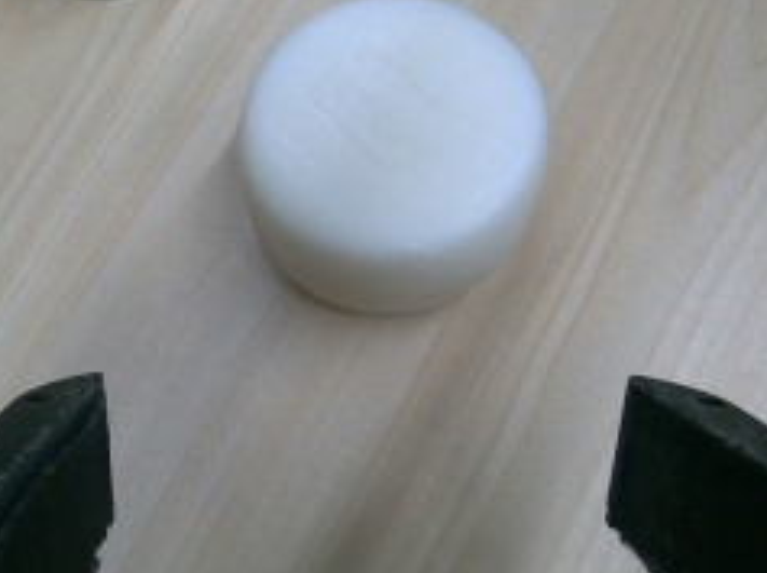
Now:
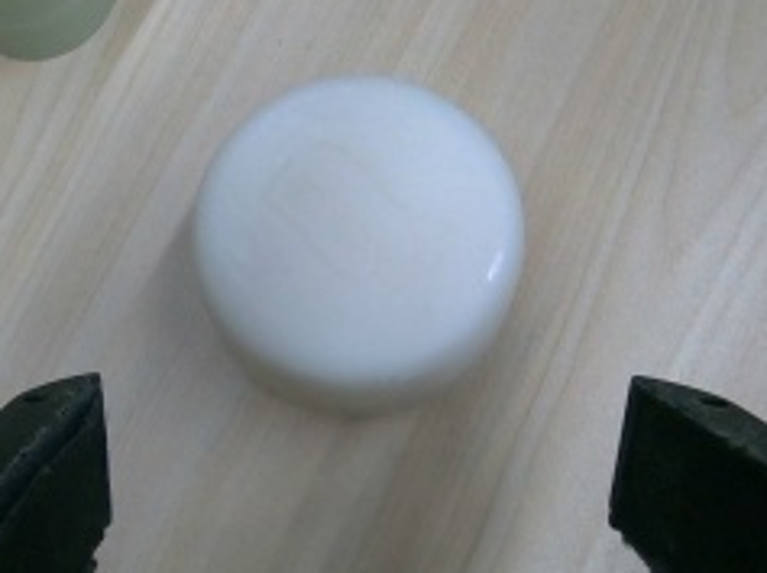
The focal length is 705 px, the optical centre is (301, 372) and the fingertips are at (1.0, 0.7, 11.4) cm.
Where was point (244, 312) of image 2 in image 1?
[284, 193]
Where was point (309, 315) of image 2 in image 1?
[345, 195]
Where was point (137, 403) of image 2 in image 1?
[175, 304]
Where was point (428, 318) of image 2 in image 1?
[460, 201]
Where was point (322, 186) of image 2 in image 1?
[363, 84]
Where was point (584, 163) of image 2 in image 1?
[609, 103]
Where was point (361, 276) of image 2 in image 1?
[396, 162]
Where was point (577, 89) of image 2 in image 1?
[605, 37]
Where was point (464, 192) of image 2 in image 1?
[496, 94]
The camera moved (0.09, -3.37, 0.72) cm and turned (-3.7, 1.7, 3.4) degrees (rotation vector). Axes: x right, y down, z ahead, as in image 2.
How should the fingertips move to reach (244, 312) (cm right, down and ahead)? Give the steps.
Same point in image 1: (284, 193)
Lens distortion: small
Without the rotation = (284, 193) rotated by (3.7, -1.7, -3.4) degrees = (250, 145)
Parallax in y = 145 − 312 = -167 px
Pixels from centre = 145 − 372 = -227 px
Depth = (focal length × move down − pixels from centre × move ahead) ÷ parallax = (705 × (-3.37) − (-227) × 0.72) ÷ (-167) = (-2375.85 − (-163.44)) ÷ (-167) = -2212.41 ÷ (-167) = 13.2 cm
Right of the camera = (x − centre x) × depth ÷ focal length = (244 − 301) × 13.2 ÷ 705 = -1.1 cm
Down from the camera = (y − centre y) × depth ÷ focal length = (312 − 372) × 13.2 ÷ 705 = -1.1 cm
From the fingertips = (right, down, depth) − fingertips = (-1.1, -1.1, 13.2) − (1.0, 0.7, 11.4) = (-2.1, -1.8, 1.8) cm
If I closed now, would that point be between the fingertips? no
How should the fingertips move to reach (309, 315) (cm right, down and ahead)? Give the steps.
Same point in image 1: (345, 195)
Lens distortion: small
Without the rotation = (345, 195) rotated by (3.7, -1.7, -3.4) degrees = (313, 144)
Parallax in y = 144 − 315 = -171 px
Pixels from centre = 144 − 372 = -228 px
Depth = (focal length × move down − pixels from centre × move ahead) ÷ parallax = (705 × (-3.37) − (-228) × 0.72) ÷ (-171) = (-2375.85 − (-164.16)) ÷ (-171) = -2211.69 ÷ (-171) = 12.9 cm
Right of the camera = (x − centre x) × depth ÷ focal length = (309 − 301) × 12.9 ÷ 705 = 0.1 cm
Down from the camera = (y − centre y) × depth ÷ focal length = (315 − 372) × 12.9 ÷ 705 = -1.0 cm
From the fingertips = (right, down, depth) − fingertips = (0.1, -1.0, 12.9) − (1.0, 0.7, 11.4) = (-0.9, -1.7, 1.5) cm
If I closed now, would that point be between the fingertips? no
